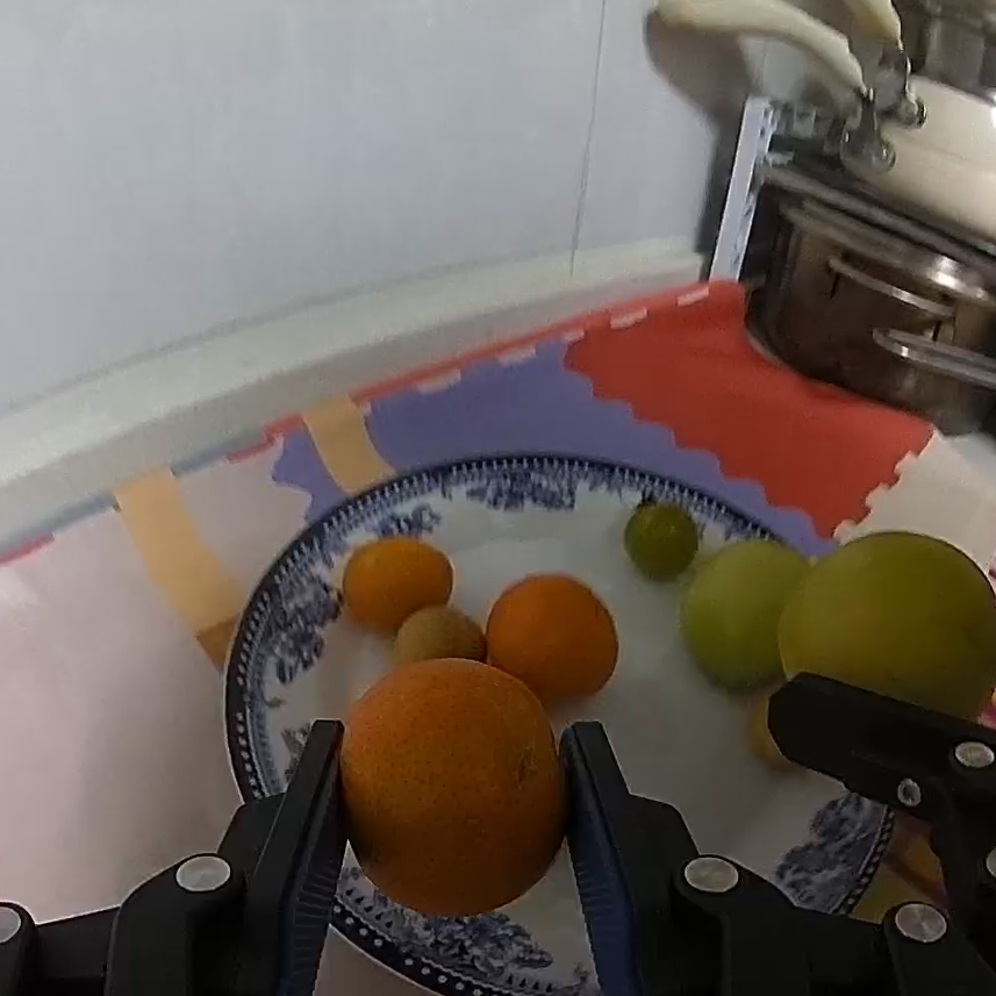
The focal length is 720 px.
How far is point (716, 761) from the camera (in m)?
0.203
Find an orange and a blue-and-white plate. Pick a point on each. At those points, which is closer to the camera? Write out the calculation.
Orange: pixel (453, 789), depth ≈ 9.2 cm
Blue-and-white plate: pixel (506, 517), depth ≈ 27.6 cm
Depths: 9.2 < 27.6
Closer: orange
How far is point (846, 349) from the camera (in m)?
0.369
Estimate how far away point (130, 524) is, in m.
0.256
